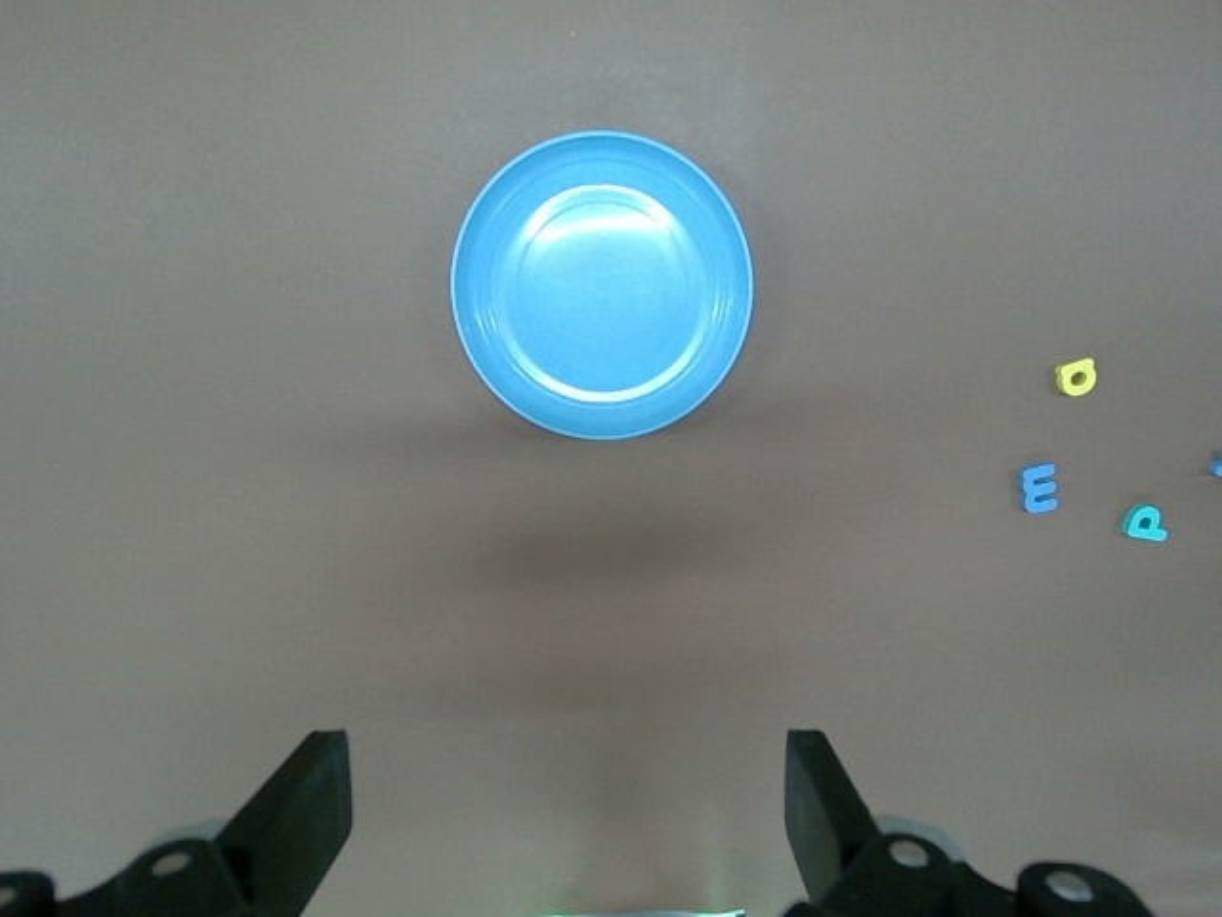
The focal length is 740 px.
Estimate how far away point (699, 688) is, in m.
0.592
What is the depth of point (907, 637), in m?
0.584
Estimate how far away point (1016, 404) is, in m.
0.535
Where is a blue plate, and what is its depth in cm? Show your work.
Position in the image: (600, 277)
Endpoints: (601, 132), (601, 438)
Size in the image = 438 - 132 = 306 px
Actual size ≈ 19.7 cm
Distance = focal length * actual size / size in the image = 740 * 19.7 / 306 = 47.6 cm
